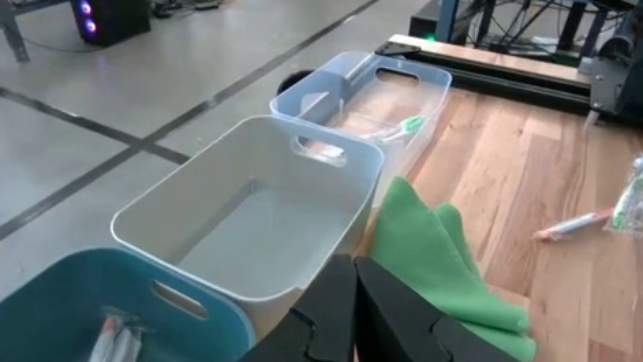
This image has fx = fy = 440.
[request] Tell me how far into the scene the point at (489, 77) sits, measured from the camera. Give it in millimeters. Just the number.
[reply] 694
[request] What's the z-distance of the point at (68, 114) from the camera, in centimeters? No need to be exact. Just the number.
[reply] 239
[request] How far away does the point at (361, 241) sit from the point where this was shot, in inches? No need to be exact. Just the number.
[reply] 15
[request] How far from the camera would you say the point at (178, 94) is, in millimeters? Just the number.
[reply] 2621
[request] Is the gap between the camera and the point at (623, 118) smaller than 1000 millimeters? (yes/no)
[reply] Yes
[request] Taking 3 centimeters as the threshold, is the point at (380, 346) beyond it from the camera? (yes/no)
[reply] Yes
